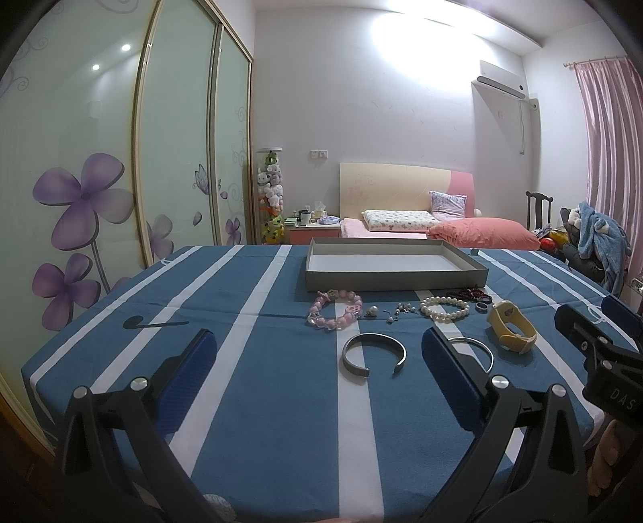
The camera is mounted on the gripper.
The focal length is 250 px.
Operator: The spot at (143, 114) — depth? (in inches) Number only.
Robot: 28.4
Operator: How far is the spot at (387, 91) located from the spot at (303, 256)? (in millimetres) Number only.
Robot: 2385
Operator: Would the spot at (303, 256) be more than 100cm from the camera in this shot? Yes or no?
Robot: No.
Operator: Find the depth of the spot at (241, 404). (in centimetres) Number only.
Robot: 18.2
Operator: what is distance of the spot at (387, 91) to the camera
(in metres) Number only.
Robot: 2.019
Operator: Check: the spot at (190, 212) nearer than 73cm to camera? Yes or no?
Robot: No.
